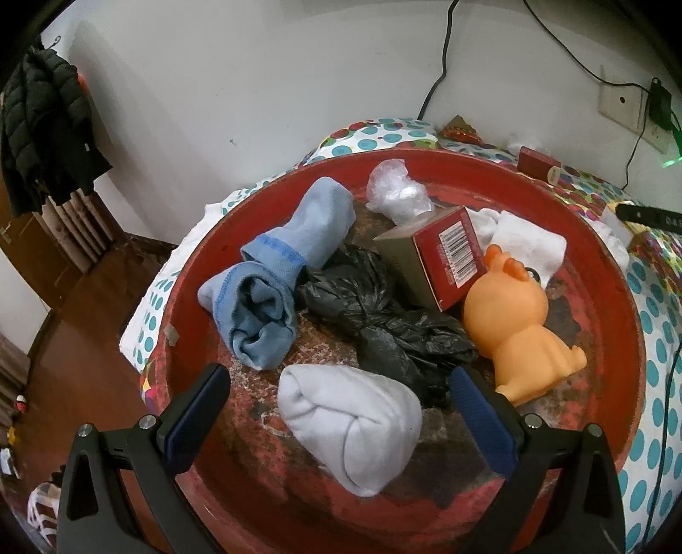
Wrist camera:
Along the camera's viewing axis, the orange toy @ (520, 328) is 97 mm out.
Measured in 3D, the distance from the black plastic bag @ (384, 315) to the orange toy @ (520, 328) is 67 mm.
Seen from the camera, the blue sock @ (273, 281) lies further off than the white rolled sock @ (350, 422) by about 52 mm.
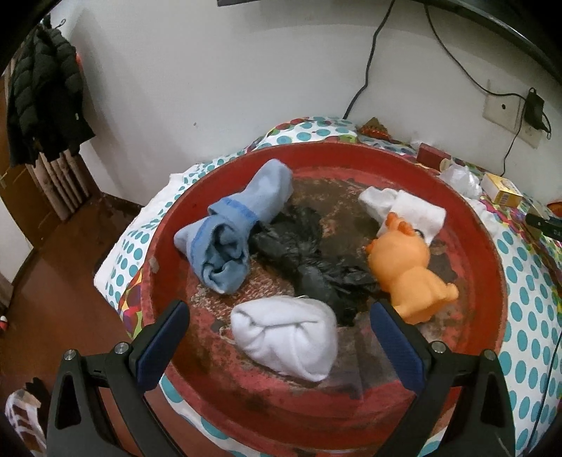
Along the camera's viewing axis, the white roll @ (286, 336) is 99 mm out.
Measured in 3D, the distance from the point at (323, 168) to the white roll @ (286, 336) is 245 mm.
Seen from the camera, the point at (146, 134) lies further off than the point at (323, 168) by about 402 mm.
